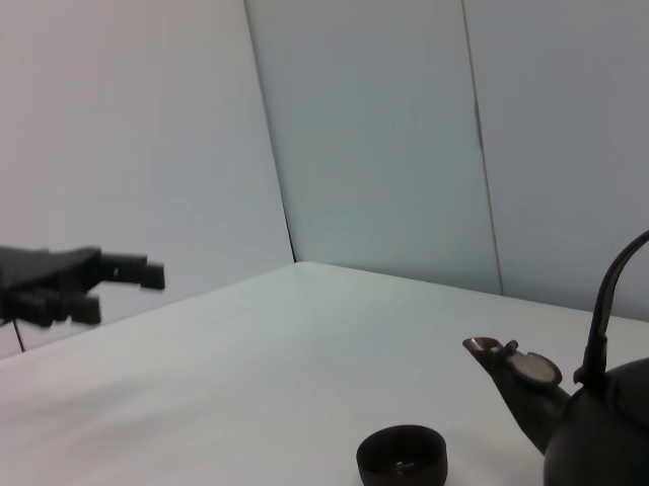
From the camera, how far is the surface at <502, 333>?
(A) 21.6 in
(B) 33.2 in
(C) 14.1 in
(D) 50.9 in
A
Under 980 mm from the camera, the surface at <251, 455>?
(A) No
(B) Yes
B
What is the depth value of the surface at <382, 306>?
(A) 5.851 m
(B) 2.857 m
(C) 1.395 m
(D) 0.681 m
D
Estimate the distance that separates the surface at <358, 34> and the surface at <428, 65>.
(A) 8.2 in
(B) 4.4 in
B
